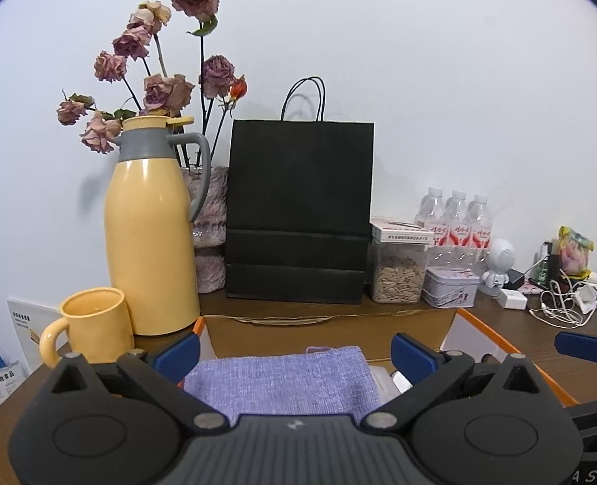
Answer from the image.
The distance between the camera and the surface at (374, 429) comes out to 2 in.
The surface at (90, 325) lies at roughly 11 in from the camera.
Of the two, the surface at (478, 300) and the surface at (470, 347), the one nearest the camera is the surface at (470, 347).
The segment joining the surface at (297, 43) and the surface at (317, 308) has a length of 22 in.
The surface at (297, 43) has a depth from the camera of 21 in.
